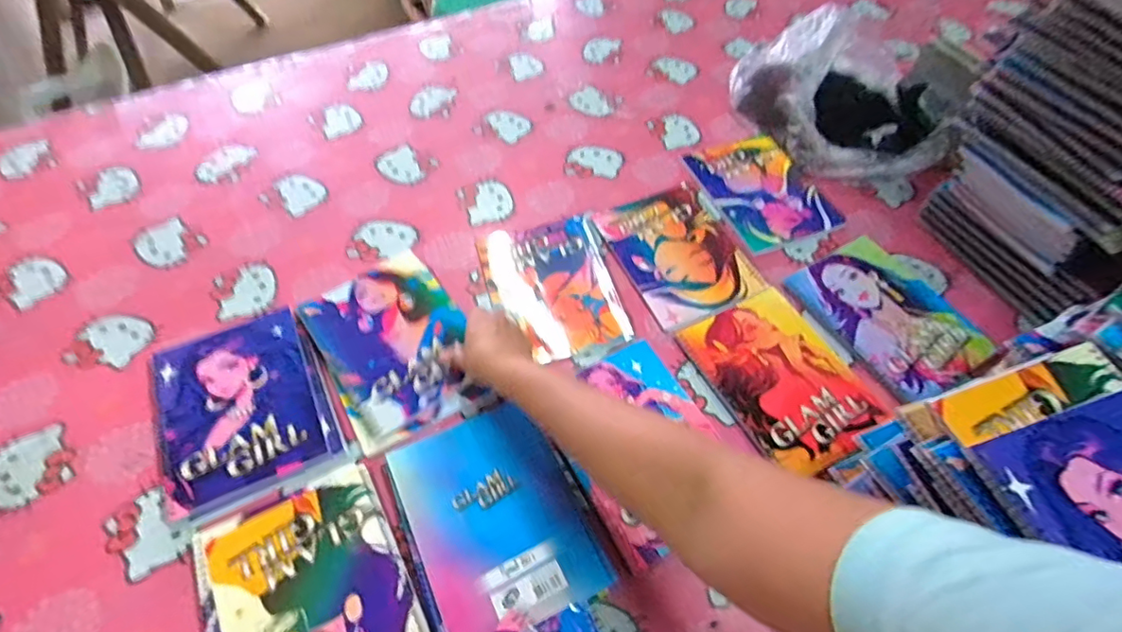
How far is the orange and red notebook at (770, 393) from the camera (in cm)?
60.2
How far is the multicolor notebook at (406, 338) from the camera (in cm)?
60.9
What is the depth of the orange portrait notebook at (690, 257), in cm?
70.1
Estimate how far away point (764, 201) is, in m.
0.760
